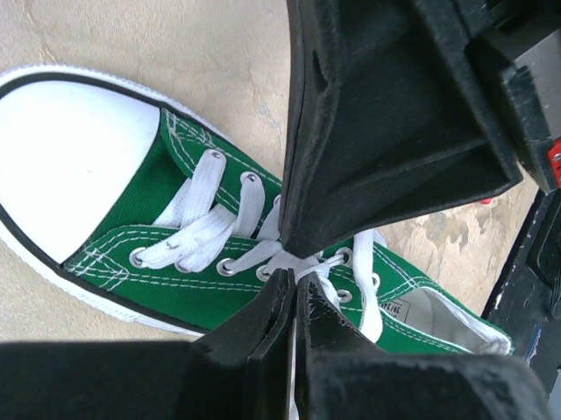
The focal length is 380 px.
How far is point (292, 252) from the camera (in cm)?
13.2
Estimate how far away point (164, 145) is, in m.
0.146
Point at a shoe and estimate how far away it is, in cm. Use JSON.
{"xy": [118, 192], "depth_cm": 14.2}
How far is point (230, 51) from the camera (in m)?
0.202
